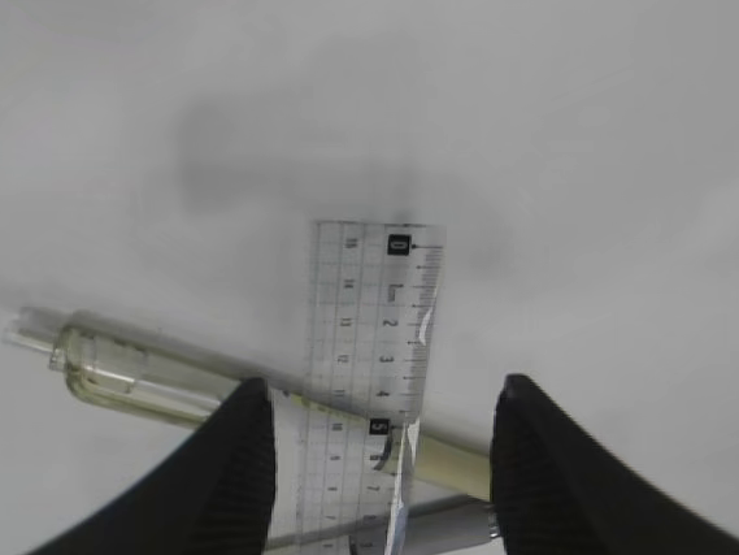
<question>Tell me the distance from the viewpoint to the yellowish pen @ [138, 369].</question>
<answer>roughly 15.5 centimetres</answer>
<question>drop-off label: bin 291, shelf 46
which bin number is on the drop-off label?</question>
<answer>bin 291</answer>
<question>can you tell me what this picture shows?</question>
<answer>a clear plastic ruler lies over a yellowish pen and a grey pen-like item on a pale surface, with two dark gripper fingers at the bottom edge.</answer>
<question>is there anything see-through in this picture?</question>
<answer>yes, there's a clear item with numbers printed on it.</answer>
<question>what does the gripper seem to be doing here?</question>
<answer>likely reaching to pick up the ruler</answer>
